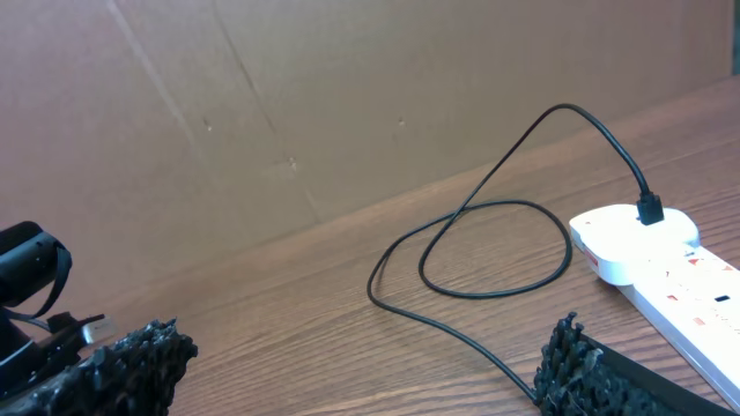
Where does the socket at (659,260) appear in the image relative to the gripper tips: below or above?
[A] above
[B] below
[A] above
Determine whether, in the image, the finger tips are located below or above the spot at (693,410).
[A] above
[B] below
[A] above
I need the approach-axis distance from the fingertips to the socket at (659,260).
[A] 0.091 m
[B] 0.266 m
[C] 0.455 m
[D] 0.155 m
[D] 0.155 m
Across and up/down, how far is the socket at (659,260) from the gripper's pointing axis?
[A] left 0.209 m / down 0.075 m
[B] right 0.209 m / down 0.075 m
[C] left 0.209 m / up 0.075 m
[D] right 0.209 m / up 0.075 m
[B] right 0.209 m / down 0.075 m
